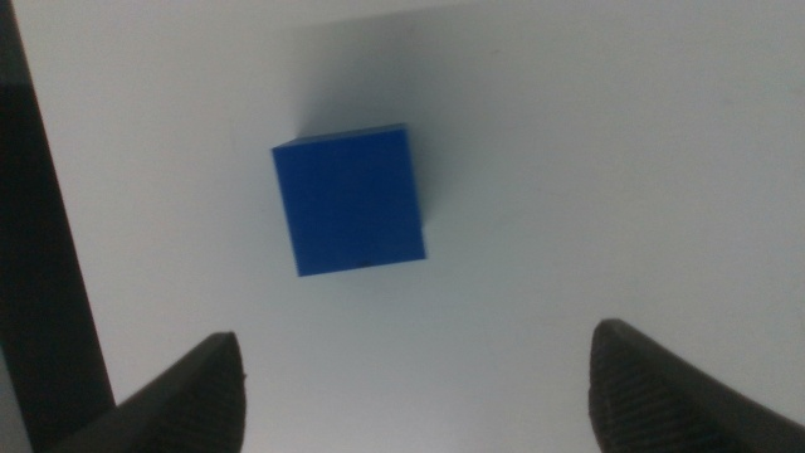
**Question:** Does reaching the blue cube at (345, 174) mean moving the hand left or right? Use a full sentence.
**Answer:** Horizontally, the blue cube at (345, 174) is offset from the gripper to the left.

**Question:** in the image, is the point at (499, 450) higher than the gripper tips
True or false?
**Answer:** False.

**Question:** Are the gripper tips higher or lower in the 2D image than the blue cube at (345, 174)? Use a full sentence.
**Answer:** In the 2D image, the gripper tips appear lower than the blue cube at (345, 174).

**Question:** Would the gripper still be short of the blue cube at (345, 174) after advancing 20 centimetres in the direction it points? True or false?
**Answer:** false

